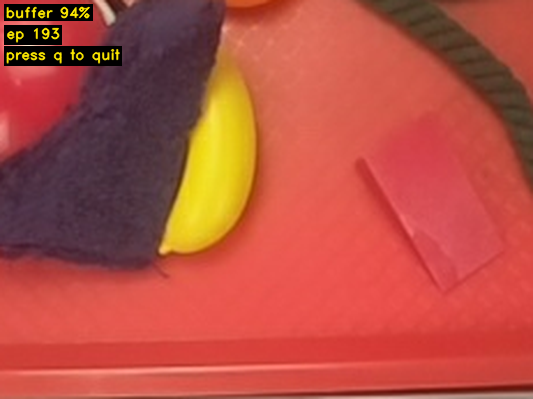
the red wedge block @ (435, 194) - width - 1.2 in.
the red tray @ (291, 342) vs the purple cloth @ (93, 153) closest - The purple cloth.
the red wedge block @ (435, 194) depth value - 11.0 in.
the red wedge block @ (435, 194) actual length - 2.4 in.
